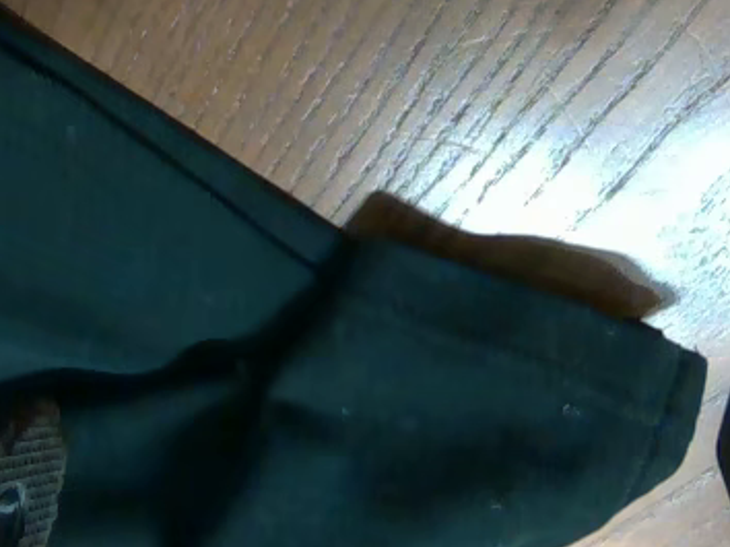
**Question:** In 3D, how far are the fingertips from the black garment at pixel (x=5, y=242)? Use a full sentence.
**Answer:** The straight-line distance between the gripper tips and the black garment at pixel (x=5, y=242) is 0.122 m.

